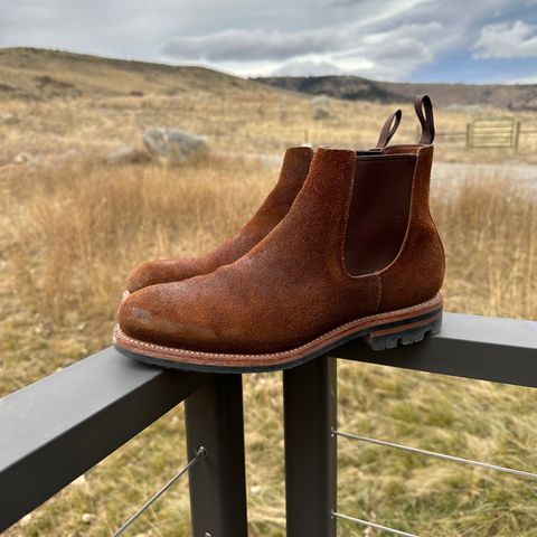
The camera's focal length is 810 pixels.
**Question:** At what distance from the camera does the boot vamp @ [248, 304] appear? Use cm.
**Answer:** I'd say 70.7 centimeters.

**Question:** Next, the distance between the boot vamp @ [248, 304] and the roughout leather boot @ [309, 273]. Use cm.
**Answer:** Estimated: 6.4 centimeters.

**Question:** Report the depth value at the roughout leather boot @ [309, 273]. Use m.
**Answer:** 0.728 meters from the camera.

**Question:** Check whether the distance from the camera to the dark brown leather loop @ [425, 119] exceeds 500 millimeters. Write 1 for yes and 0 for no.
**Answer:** 1

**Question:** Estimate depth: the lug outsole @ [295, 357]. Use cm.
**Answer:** Around 72.5 centimeters.

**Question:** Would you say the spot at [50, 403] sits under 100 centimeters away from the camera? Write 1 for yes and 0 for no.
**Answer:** 1

